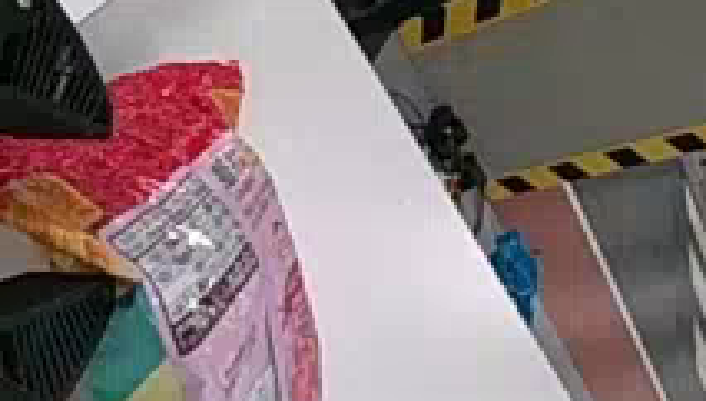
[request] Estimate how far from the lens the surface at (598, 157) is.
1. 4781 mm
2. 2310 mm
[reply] 2.
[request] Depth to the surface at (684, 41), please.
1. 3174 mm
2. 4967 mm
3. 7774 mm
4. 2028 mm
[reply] 4.
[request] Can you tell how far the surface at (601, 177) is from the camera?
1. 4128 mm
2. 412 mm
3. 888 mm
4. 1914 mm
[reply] 1.
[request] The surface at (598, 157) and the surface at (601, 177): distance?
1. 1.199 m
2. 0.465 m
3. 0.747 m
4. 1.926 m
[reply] 4.
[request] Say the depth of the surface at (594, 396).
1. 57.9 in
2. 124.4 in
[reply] 2.
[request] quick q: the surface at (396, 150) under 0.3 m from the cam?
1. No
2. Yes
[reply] 1.
